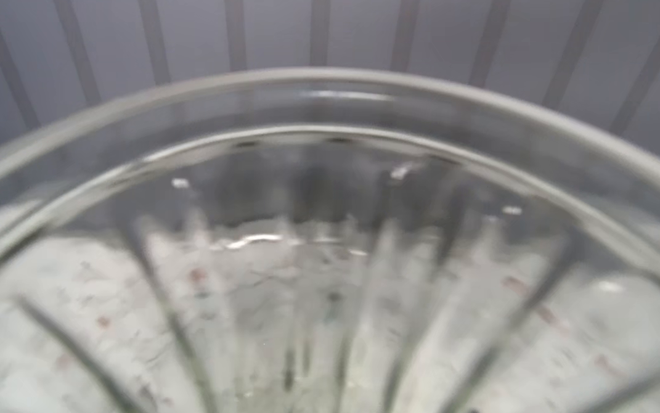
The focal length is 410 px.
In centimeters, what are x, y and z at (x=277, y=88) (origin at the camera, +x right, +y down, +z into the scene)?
(-1.1, -2.3, 8.5)

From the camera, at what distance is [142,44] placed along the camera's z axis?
27.4cm

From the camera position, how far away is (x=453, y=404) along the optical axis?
0.336 ft

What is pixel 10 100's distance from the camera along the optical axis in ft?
0.979

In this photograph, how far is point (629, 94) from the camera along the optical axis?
0.308 m

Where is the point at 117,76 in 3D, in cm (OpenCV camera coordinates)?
(-15.7, -8.9, 28.9)

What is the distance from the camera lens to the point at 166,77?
29.1 cm

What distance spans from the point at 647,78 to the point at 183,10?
0.316 meters

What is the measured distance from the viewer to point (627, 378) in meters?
0.081

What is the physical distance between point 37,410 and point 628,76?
0.362 metres

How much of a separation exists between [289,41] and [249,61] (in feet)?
0.105

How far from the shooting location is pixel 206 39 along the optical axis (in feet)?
0.900

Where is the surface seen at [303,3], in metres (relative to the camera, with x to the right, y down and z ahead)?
(-0.018, -0.122, 0.262)

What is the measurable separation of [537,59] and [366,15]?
0.393 feet

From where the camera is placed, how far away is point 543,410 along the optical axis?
8.9 cm

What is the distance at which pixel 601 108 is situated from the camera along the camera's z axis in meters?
0.314
